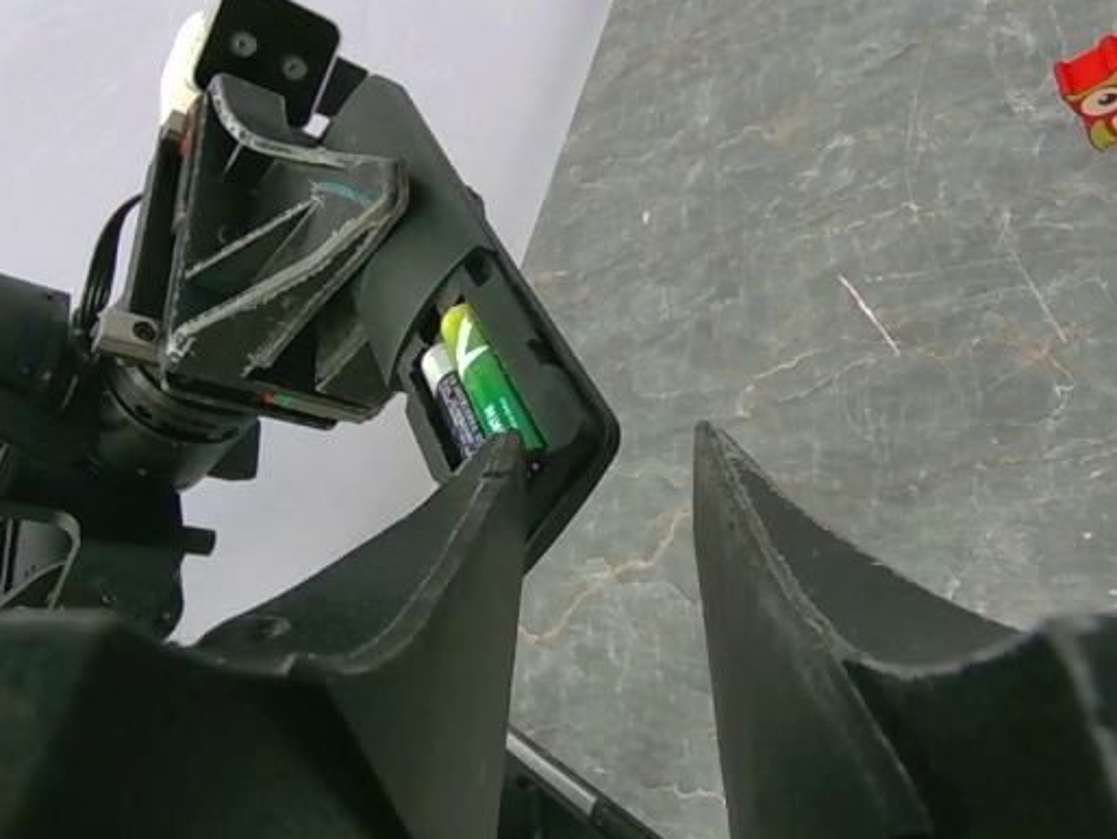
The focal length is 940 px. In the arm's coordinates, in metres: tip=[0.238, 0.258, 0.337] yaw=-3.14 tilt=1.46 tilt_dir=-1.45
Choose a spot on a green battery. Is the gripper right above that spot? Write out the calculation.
Green battery: at (496, 403)
Where the gripper would land: (608, 449)
Error right in the picture ≈ -0.020 m
Error up in the picture ≈ 0.013 m
Picture right, in the arm's axes = (cos(yaw), sin(yaw)) = (cos(-3.14), sin(-3.14)) = (-1.000, -0.002)
Picture up, in the arm's axes = (-sin(yaw), cos(yaw)) = (0.002, -1.000)
Move = error right * picture right + error up * picture up = -0.020 * (-1.000, -0.002) + 0.013 * (0.002, -1.000) = (0.020, -0.013) m
Goal = tip + move = (0.238, 0.258) + (0.020, -0.013) = (0.258, 0.245) m
Length of the move = sqrt(0.020^2 + (-0.013)^2) = 0.024 m
Lined up (within 0.02 m)? 0.024 >= 0.02, so no
